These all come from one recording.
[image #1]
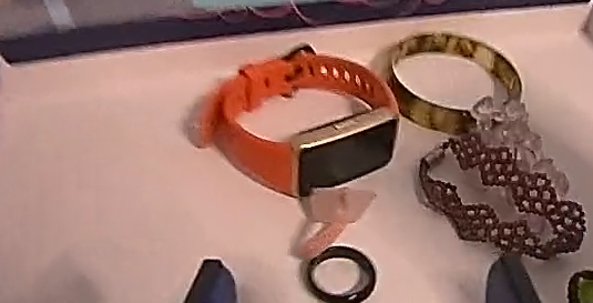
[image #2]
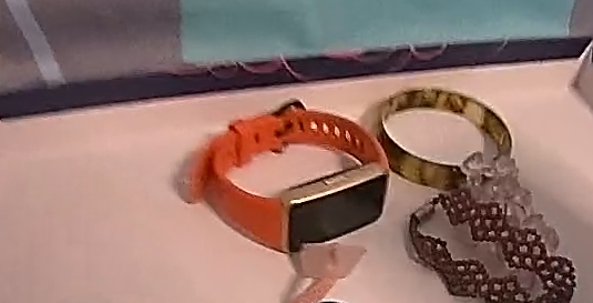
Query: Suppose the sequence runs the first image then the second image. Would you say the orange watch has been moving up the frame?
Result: no
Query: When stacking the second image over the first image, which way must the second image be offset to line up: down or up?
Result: up
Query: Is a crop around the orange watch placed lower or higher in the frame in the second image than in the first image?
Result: lower
